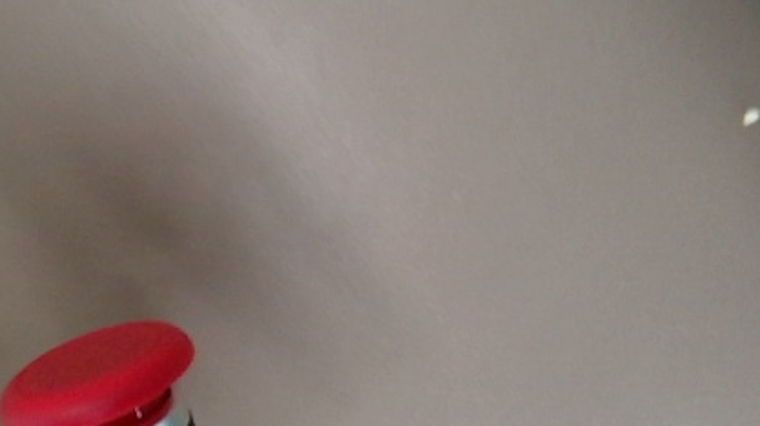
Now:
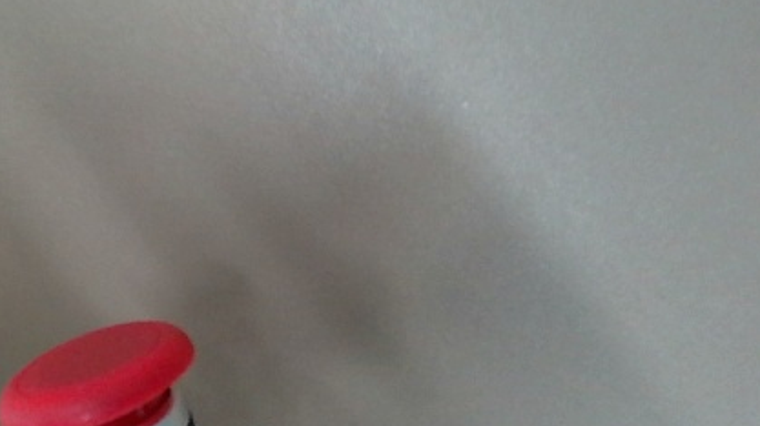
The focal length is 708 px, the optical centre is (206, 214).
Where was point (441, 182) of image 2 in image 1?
[421, 374]
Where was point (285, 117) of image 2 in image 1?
[307, 332]
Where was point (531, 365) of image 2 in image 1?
out of view
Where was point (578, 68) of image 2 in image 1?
[513, 293]
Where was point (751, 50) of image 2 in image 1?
[618, 280]
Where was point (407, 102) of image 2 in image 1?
[397, 319]
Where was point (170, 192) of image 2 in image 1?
[216, 390]
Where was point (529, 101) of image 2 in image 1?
[480, 316]
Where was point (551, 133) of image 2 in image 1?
[495, 337]
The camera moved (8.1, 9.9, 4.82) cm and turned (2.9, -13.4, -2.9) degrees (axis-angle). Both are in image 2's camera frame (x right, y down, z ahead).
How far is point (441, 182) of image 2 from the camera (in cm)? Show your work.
Match in image 1: (421, 374)
Lens distortion: small
With the camera's turn undone = (421, 374) rotated by (-2.9, 13.4, 2.9) degrees = (613, 448)
Shift in y = 448 - 182 = 266 px
Pixels from centre = 448 - 214 = 234 px
Depth = (focal length × move down - pixels from centre × move ahead) / shift = (708 × 9.9 - 234 × 4.82) / 266 = (7009.2 - 1127.88) / 266 = 5881.32 / 266 = 22.1 cm
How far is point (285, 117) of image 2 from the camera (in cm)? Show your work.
Match in image 1: (307, 332)
Lens distortion: small
With the camera's turn undone = (307, 332) rotated by (-2.9, 13.4, 2.9) degrees = (479, 388)
Shift in y = 388 - 117 = 271 px
Pixels from centre = 388 - 214 = 174 px
Depth = (focal length × move down - pixels from centre × move ahead) / shift = (708 × 9.9 - 174 × 4.82) / 271 = (7009.2 - 838.68) / 271 = 6170.52 / 271 = 22.8 cm
